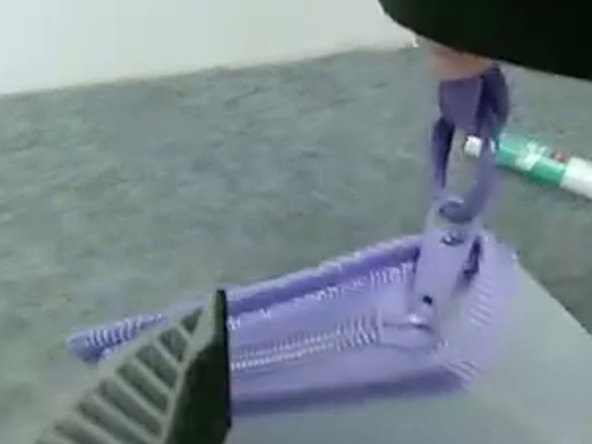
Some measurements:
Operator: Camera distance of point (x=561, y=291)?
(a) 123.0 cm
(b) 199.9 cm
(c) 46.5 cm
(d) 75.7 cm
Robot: c
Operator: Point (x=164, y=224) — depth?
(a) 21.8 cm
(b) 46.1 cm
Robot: b
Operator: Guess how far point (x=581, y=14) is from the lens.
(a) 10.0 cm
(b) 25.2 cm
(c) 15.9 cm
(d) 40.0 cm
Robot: a
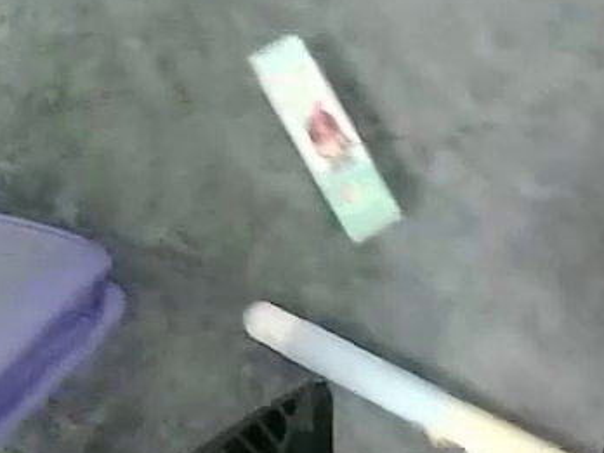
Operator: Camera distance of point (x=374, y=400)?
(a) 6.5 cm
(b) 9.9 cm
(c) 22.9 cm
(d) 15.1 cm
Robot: c
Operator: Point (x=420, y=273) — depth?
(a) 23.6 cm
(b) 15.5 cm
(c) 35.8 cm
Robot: a
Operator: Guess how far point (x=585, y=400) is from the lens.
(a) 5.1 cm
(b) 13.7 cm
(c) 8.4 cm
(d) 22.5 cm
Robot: d
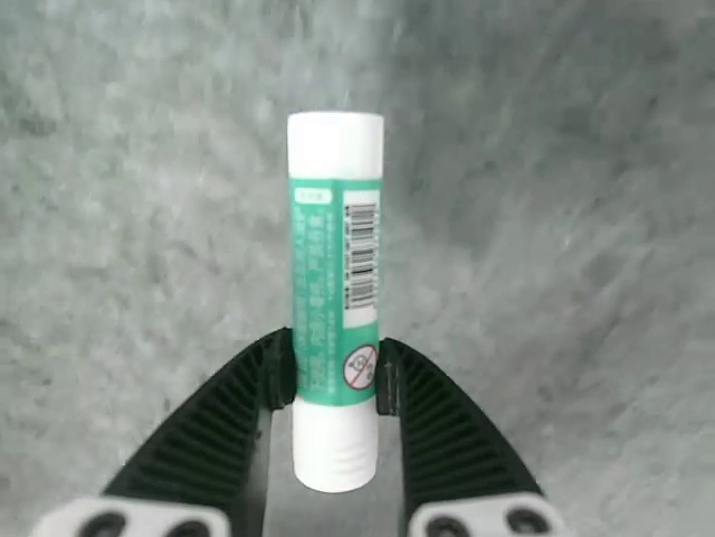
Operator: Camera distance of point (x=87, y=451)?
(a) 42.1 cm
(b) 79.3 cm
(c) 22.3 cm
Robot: c
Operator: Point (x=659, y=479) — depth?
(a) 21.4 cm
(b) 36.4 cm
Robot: a
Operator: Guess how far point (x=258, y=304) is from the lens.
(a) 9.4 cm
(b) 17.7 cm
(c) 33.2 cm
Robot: b
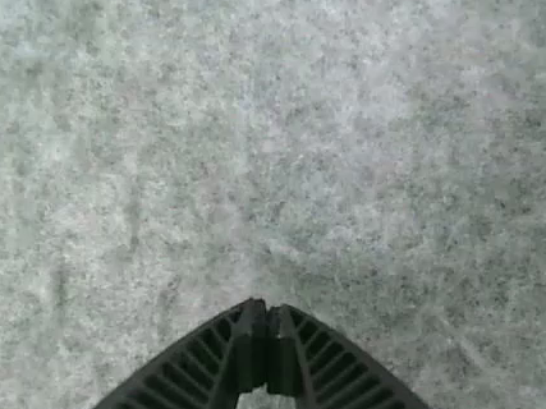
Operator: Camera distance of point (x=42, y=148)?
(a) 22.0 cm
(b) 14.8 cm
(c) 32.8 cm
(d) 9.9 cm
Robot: b
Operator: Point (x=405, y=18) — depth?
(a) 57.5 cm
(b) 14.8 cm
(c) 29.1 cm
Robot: b
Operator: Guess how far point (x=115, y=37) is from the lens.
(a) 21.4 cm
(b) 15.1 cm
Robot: b
